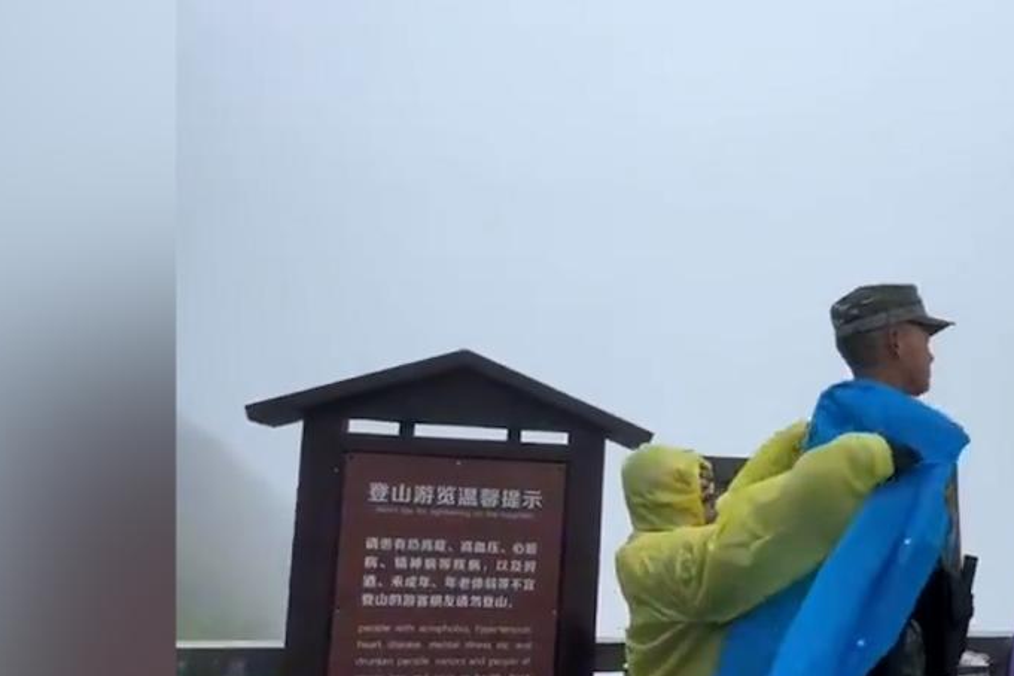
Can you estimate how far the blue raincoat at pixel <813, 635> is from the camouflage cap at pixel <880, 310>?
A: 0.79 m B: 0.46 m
A

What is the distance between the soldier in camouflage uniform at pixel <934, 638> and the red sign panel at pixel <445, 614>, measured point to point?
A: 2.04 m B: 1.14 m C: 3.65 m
B

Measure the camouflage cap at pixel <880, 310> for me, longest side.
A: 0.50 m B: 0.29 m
B

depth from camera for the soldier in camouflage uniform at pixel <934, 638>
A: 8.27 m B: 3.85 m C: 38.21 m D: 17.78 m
B

